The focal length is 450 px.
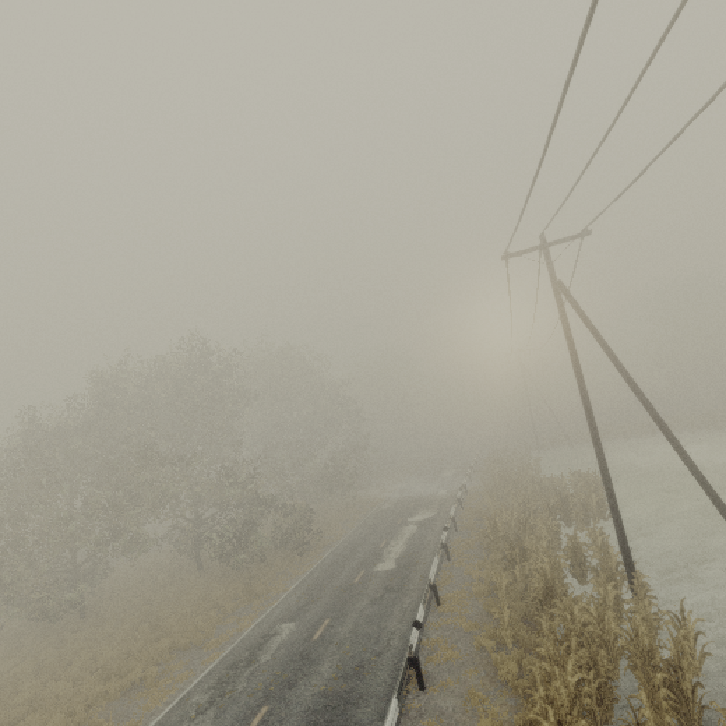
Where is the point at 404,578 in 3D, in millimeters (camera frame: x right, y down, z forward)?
(1843, 9662, 19864)

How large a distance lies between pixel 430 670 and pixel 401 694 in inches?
87.6

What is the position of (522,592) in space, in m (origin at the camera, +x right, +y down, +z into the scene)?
(5.58, 8.05, 15.50)

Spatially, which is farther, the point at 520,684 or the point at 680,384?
the point at 680,384

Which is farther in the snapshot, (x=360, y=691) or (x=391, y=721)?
(x=360, y=691)

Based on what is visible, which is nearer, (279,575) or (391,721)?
(391,721)

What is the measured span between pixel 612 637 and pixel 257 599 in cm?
1668

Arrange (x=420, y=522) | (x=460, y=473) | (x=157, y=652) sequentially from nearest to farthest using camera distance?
(x=157, y=652) < (x=420, y=522) < (x=460, y=473)

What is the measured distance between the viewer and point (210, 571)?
29.0m

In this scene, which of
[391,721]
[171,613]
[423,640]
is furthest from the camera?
[171,613]

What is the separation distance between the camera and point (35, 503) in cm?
2334

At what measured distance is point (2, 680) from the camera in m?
19.0

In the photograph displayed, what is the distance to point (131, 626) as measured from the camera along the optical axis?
22393 mm

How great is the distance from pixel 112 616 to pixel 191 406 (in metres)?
11.9

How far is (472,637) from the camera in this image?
14.0m

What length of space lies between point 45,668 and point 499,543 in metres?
19.8

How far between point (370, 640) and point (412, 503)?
21.9 meters
